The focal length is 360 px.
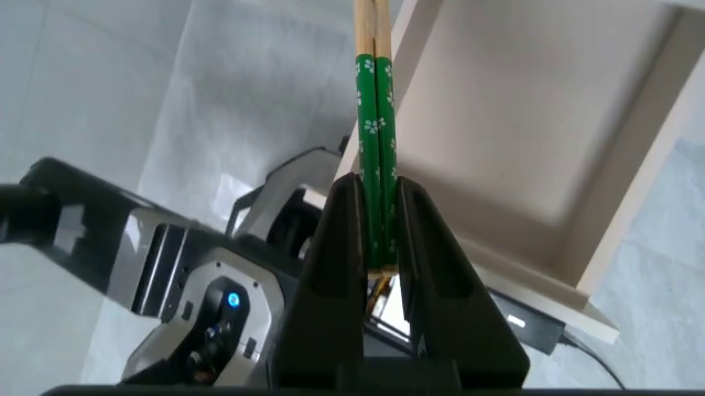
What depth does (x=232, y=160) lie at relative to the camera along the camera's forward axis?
117.9cm

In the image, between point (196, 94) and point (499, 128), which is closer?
point (499, 128)

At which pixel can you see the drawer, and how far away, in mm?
[529,154], 588 mm

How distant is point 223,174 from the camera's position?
1.199 m

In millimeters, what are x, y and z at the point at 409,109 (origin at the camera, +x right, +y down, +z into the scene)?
(99, -155, 626)

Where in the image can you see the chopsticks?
[373,121]

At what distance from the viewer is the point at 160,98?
117.8cm

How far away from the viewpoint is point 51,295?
47.92 inches

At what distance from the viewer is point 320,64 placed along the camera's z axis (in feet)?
3.439

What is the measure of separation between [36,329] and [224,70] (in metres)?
1.110

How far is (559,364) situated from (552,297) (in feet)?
2.387

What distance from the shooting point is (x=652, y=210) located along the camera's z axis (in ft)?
2.715

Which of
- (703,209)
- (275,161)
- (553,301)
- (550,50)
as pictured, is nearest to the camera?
(553,301)

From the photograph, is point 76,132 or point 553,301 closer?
point 553,301

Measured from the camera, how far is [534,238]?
583 mm

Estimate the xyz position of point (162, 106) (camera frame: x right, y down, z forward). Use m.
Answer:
(-0.642, -0.310, 1.196)

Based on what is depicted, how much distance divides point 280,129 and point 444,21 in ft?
2.087

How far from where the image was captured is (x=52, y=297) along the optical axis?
1.225 meters

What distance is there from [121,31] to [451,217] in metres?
1.019
